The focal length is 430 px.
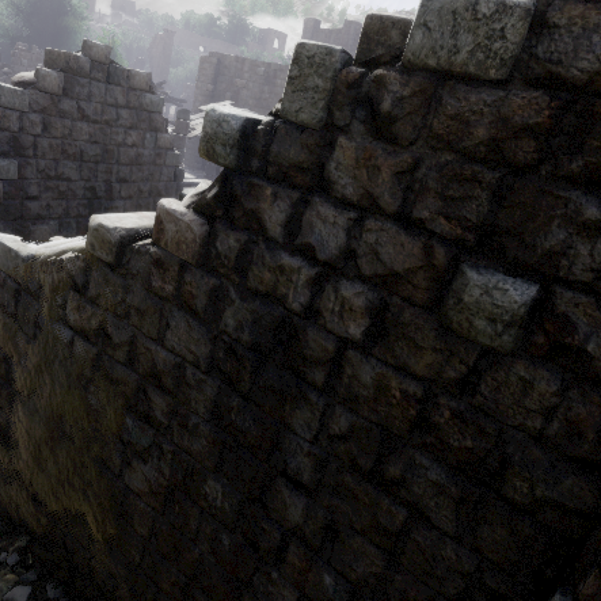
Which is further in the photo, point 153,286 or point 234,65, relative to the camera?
point 234,65

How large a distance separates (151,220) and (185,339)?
52.4 inches

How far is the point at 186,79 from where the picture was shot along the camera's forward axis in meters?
57.4

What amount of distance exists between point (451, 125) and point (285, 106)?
98 cm

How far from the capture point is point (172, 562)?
13.8 ft

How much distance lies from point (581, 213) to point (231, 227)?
2017mm

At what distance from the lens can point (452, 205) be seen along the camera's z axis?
2375 millimetres

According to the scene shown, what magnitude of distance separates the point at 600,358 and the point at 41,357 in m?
4.83

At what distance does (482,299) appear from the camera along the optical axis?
93.3 inches

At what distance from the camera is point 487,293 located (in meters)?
2.35

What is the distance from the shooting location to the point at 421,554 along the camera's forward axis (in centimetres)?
296

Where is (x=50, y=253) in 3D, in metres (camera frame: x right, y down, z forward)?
(-2.65, -0.51, 4.28)

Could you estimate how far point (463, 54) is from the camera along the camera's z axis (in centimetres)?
216

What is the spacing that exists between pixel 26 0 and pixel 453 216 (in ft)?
190

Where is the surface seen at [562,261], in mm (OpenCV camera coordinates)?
(1225, -200, 2219)

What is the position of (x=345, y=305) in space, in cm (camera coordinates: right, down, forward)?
(27, 2, 280)

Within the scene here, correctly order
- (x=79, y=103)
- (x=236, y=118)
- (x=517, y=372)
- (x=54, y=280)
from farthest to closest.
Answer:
(x=79, y=103)
(x=54, y=280)
(x=236, y=118)
(x=517, y=372)

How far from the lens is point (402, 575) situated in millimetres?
3060

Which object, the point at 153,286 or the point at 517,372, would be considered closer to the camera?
the point at 517,372

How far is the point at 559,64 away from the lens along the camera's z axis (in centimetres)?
203

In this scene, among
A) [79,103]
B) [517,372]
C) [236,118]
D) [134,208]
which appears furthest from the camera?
[134,208]

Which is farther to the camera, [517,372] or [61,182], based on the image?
[61,182]

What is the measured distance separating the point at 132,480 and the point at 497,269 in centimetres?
380
